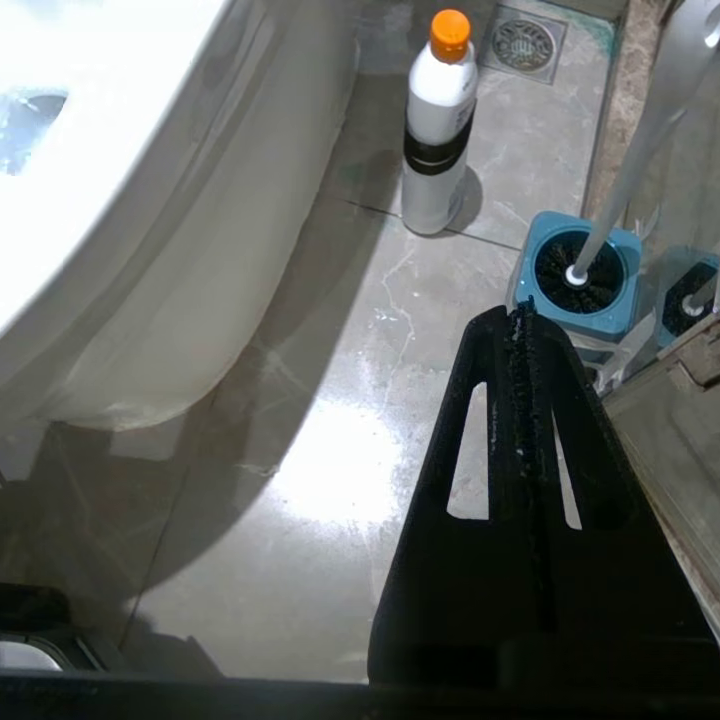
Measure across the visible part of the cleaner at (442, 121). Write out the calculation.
Physical size ≈ 5.7 cm
Endpoints: (406, 119), (471, 124)
Size in pixels = √((471 − 406)² + (124 − 119)²) = 65 px
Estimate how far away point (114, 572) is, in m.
0.604
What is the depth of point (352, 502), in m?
0.639
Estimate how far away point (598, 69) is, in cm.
80.4
